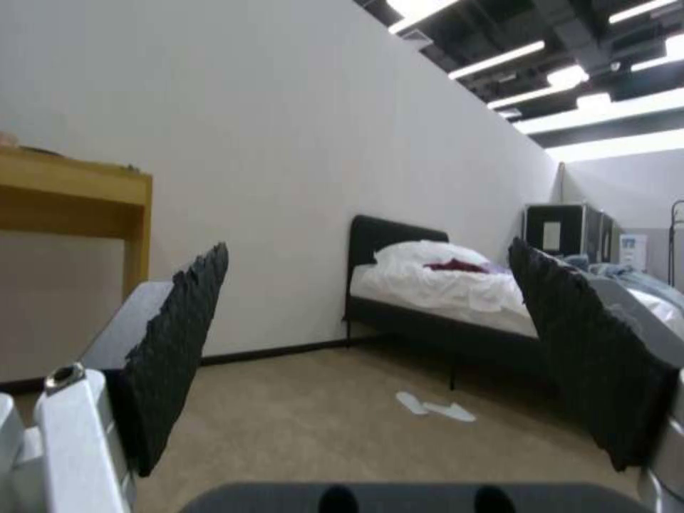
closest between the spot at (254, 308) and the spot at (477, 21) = the spot at (254, 308)
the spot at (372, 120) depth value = 2.9 meters
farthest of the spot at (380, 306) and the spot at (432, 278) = the spot at (380, 306)
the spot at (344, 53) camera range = 2.7 meters
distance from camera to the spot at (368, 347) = 2.9 meters
